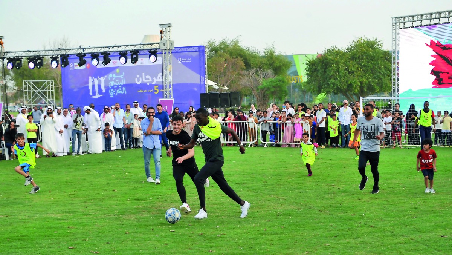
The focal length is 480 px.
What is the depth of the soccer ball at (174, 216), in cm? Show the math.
Edge pixels: (164, 215), (181, 215)
Physical span: about 25.9 cm
Span in the image = 181 - 164 = 17 px
Depth = focal length * physical span / span in the image = 480 * 25.9 / 17 = 731.3 cm
